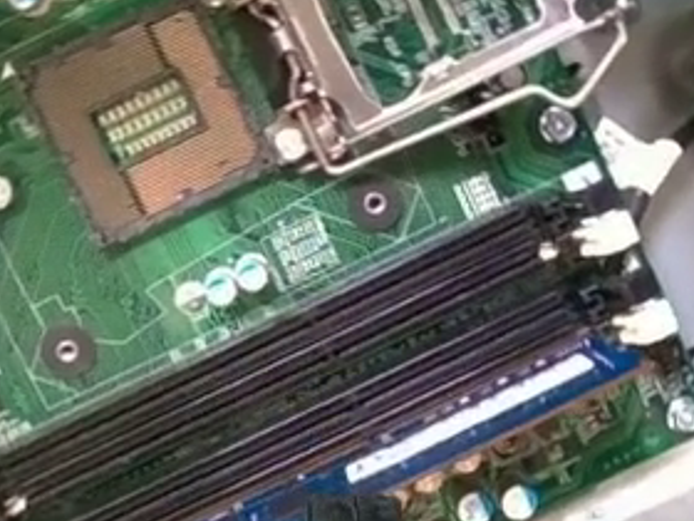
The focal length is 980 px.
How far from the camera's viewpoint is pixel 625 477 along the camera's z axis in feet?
0.78

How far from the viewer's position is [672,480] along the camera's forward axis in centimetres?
23.7

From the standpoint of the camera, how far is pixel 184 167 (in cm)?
20.9

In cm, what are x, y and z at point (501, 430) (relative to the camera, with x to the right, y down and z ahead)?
(2.9, 3.3, 19.0)

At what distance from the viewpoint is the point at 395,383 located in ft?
0.70

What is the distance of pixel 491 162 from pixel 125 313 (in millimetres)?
87

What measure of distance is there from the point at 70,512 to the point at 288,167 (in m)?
0.09

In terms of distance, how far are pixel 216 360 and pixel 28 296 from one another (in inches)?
1.73

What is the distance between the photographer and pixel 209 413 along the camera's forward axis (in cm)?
21.3

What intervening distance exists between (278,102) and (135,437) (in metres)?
0.08

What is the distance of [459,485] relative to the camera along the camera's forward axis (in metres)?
0.22

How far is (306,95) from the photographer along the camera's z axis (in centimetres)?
20.5

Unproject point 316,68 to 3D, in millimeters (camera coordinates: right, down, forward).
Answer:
(-7, -40, 204)

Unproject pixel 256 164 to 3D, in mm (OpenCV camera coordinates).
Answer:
(-20, -20, 209)

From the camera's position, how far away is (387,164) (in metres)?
0.21

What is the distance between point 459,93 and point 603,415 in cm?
8.1

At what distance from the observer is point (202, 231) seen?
0.699ft

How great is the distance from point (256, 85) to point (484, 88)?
0.05 m
